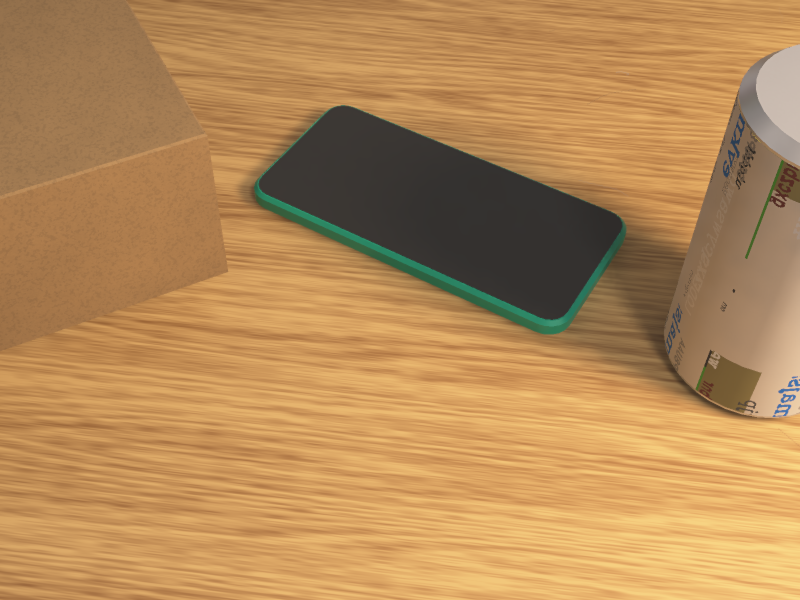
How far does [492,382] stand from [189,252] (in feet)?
0.415

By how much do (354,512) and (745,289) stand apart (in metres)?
0.149

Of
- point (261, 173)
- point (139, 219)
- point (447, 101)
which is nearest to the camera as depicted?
point (139, 219)

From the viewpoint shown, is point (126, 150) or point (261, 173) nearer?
point (126, 150)

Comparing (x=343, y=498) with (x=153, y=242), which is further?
(x=153, y=242)

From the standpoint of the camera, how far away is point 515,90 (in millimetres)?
518

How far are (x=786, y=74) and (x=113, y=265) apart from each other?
0.243 m

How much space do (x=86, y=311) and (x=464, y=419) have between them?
150 millimetres

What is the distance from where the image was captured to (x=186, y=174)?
39.2 centimetres

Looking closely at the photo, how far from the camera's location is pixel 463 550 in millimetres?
360

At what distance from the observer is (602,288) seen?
43.7 centimetres

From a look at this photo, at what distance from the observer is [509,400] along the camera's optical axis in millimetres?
400

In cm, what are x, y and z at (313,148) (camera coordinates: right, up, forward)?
(-3.8, 6.6, 47.6)

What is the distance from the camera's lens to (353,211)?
0.451 m

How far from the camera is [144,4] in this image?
1.833 feet

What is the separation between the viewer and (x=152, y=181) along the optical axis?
38.7 cm

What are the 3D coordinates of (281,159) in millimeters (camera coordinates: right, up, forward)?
(-51, 61, 471)

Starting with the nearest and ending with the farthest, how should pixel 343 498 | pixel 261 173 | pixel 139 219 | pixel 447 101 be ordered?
1. pixel 343 498
2. pixel 139 219
3. pixel 261 173
4. pixel 447 101

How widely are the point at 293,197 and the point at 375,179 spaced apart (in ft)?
0.118

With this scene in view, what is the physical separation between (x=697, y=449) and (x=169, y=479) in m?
0.186

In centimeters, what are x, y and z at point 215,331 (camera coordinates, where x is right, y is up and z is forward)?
(-7.1, -1.2, 41.9)

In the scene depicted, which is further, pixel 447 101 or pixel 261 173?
pixel 447 101

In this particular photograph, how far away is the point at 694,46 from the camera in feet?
1.782
